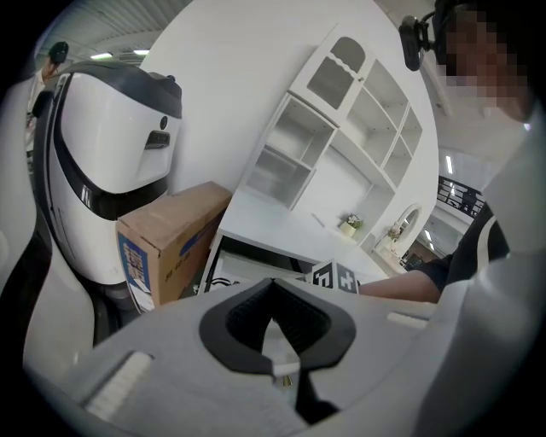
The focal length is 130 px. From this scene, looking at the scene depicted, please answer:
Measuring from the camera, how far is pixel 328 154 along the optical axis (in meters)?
0.83

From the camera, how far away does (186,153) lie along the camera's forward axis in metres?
0.70

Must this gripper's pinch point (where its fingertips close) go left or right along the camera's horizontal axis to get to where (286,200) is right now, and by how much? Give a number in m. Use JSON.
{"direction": "right", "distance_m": 0.072}

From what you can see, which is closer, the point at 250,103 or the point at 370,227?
the point at 250,103

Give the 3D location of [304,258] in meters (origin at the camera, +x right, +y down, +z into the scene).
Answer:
(0.095, 0.125, 0.371)

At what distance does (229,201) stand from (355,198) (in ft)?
3.37

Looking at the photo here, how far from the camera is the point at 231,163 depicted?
772mm

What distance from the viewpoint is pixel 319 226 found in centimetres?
79.6

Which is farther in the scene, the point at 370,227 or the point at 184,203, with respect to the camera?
the point at 370,227

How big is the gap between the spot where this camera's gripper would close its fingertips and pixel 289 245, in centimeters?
27.9

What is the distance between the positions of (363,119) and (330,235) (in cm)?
89.6

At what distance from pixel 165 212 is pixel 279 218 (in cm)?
41.8

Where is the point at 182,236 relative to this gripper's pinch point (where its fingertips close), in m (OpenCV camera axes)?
(-0.266, 0.004, 0.212)

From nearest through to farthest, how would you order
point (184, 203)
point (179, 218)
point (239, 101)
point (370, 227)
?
point (179, 218)
point (184, 203)
point (239, 101)
point (370, 227)

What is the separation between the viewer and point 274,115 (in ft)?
1.61

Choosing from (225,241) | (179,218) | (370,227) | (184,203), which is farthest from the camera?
(370,227)

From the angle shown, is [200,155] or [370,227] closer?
[200,155]

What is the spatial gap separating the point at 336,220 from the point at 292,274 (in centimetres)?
80.7

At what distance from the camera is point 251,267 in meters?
0.42

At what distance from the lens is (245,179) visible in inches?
23.59

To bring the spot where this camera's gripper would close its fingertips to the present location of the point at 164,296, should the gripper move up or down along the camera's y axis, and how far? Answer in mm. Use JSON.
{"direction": "down", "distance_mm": 233}

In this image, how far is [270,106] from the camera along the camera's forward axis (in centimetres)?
64.4

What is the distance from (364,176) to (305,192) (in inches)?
21.93

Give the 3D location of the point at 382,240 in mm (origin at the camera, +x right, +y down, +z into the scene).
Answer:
(1331, 286, 1282)

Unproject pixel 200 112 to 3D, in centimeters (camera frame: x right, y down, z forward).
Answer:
(-45.7, -65.3, 60.5)

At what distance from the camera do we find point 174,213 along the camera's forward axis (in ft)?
1.13

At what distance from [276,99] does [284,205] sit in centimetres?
67.0
